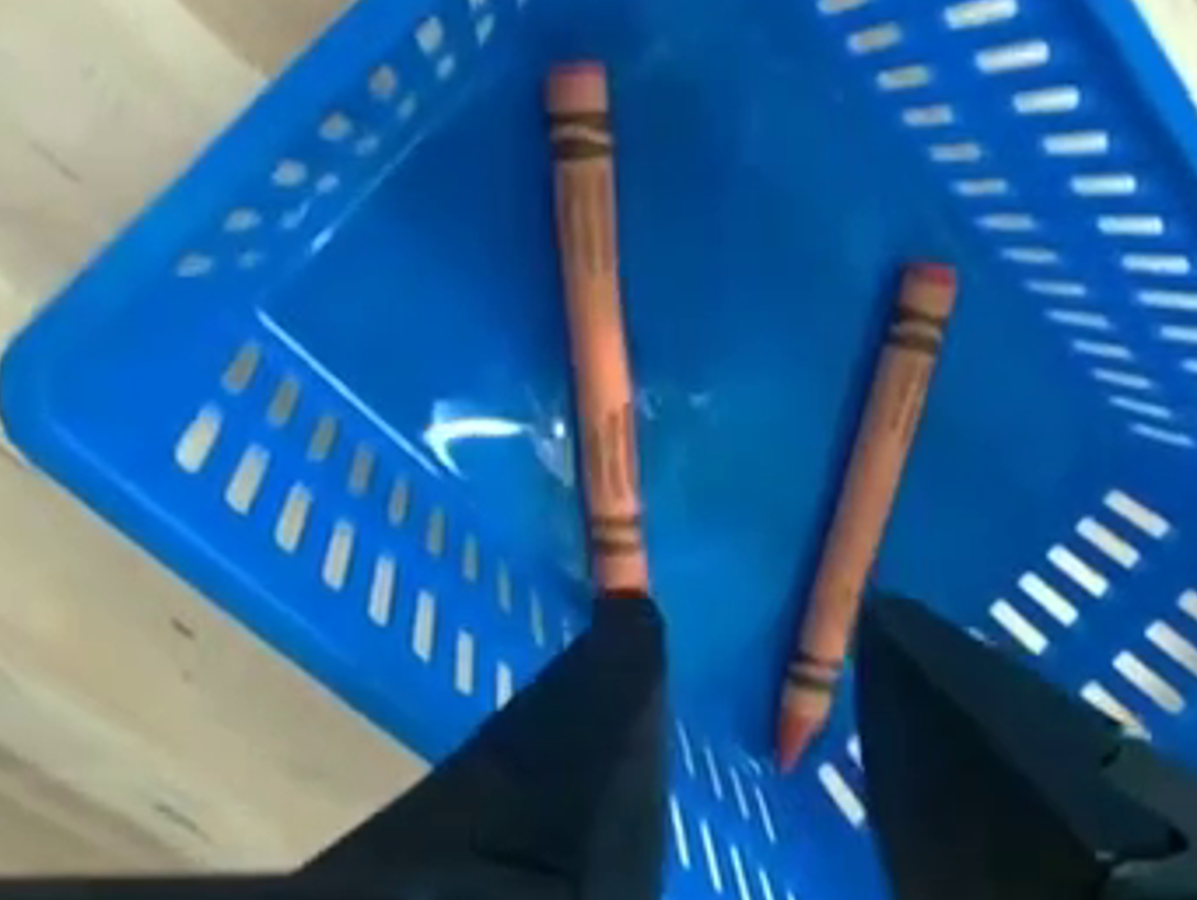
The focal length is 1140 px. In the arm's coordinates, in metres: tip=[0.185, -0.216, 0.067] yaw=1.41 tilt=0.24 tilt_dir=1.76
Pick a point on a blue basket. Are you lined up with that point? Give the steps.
Blue basket: pixel (719, 341)
Where the gripper would land: (639, 445)
Error right in the picture ≈ 0.014 m
Error up in the picture ≈ 0.013 m
Picture right, in the arm's axes = (cos(yaw), sin(yaw)) = (cos(1.41), sin(1.41)) = (0.160, 0.987)
Picture up, in the arm's axes = (-sin(yaw), cos(yaw)) = (-0.987, 0.160)
Move = error right · picture right + error up · picture up = 0.014 · (0.160, 0.987) + 0.013 · (-0.987, 0.160) = (-0.011, 0.016) m
New position = tip + move = (0.185, -0.216) + (-0.011, 0.016) = (0.174, -0.200) m
Length of the move = √((-0.011)² + 0.016²) = 0.019 m
Lined up (within 0.02 m)? 0.019 < 0.02, so yes
